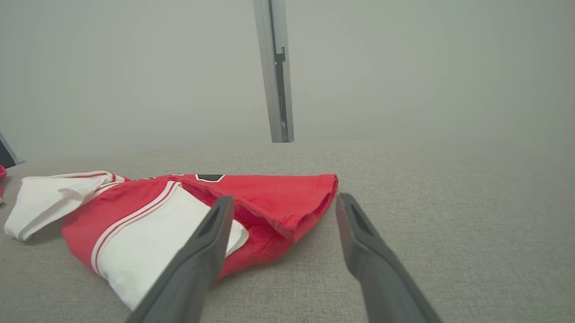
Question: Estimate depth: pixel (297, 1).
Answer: 60.7 centimetres

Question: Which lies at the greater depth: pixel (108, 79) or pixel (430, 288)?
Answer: pixel (108, 79)

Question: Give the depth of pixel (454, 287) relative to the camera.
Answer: 18.3 centimetres

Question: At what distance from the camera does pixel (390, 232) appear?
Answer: 23.4 centimetres

